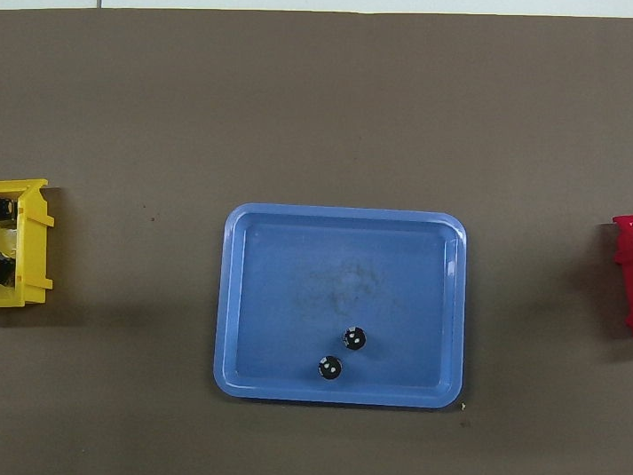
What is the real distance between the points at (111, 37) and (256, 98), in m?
0.231
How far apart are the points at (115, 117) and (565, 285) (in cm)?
68.6
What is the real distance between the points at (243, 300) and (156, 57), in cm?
38.2
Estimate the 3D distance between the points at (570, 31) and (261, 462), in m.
0.760
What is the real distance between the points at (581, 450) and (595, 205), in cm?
34.4
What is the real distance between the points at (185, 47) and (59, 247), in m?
0.340
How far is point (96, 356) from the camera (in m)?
0.842
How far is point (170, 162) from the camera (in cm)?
87.8
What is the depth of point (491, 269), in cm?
85.4
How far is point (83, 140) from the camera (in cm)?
87.7
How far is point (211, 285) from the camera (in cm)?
85.4
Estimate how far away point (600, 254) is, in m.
0.856
